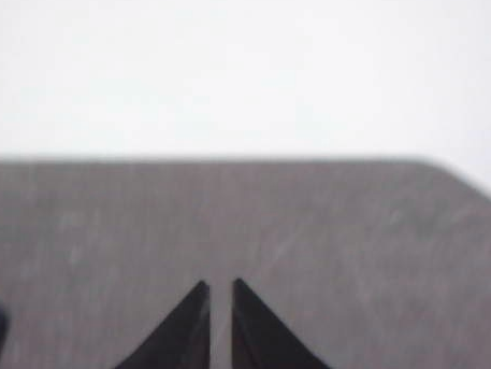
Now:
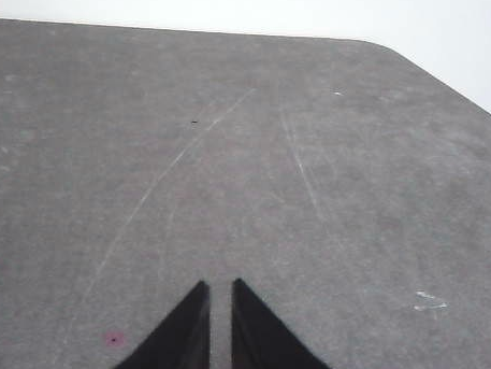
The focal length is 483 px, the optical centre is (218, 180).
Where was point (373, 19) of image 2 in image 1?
[423, 142]
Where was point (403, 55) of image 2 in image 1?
[456, 173]
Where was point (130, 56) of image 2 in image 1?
[197, 188]
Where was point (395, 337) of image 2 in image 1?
out of view
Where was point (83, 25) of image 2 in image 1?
[155, 159]
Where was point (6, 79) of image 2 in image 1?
[93, 216]
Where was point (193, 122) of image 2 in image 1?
[257, 253]
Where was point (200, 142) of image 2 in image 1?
[264, 274]
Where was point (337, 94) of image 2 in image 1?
[393, 218]
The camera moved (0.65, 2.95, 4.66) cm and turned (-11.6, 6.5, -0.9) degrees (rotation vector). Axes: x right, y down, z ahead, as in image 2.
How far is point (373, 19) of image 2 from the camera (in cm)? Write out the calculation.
In image 1: (423, 142)
Lens distortion: small
With the camera's turn undone = (423, 142) rotated by (11.6, -6.5, 0.9) degrees = (368, 47)
Shift in y = 47 − 19 = 28 px
Pixels from centre = 47 − 180 = -133 px
Depth = (focal length × move down − pixels from centre × move ahead) ÷ shift = (483 × 2.95 − (-133) × 4.66) ÷ 28 = (1424.85 − (-619.78)) ÷ 28 = 2044.63 ÷ 28 = 73.0 cm
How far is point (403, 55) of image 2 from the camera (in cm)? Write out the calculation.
In image 1: (456, 173)
Lens distortion: small
With the camera's turn undone = (456, 173) rotated by (11.6, -6.5, 0.9) degrees = (396, 79)
Shift in y = 79 − 55 = 24 px
Pixels from centre = 79 − 180 = -101 px
Depth = (focal length × move down − pixels from centre × move ahead) ÷ shift = (483 × 2.95 − (-101) × 4.66) ÷ 24 = (1424.85 − (-470.66)) ÷ 24 = 1895.51 ÷ 24 = 79.0 cm
